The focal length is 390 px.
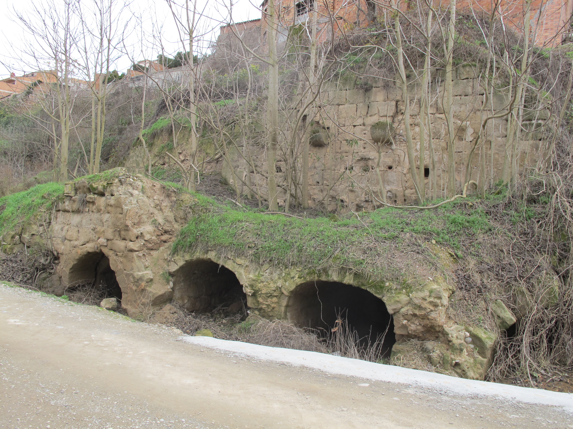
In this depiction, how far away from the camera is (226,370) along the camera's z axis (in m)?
3.99

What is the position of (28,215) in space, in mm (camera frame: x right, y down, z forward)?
(-5988, 35, 9086)

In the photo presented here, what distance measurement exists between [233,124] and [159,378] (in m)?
8.49

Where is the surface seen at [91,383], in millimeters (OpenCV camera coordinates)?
(-1682, 1463, 3377)

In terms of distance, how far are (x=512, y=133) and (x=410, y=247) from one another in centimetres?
362

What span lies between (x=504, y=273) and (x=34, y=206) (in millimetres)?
9814

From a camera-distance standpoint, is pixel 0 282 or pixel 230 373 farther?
pixel 0 282

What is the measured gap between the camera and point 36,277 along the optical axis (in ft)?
27.3

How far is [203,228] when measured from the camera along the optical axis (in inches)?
291

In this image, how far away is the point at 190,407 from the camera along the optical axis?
10.2 feet

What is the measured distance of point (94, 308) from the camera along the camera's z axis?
20.6 feet

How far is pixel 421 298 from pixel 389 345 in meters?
2.32

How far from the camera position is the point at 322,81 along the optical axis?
688 cm

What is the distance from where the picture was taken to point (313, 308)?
7.40 metres

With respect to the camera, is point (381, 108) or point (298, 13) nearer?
point (381, 108)

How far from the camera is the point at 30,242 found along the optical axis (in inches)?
347

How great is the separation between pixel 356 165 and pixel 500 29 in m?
4.74

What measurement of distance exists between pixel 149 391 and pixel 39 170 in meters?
16.3

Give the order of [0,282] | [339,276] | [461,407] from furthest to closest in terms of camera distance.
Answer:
[0,282], [339,276], [461,407]

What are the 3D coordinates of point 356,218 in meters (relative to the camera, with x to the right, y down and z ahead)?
(1.30, 0.08, 7.29)

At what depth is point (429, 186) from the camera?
905 centimetres

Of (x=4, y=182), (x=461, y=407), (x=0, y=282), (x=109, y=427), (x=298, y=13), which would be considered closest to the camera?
(x=109, y=427)

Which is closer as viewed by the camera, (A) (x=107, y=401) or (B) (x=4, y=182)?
(A) (x=107, y=401)
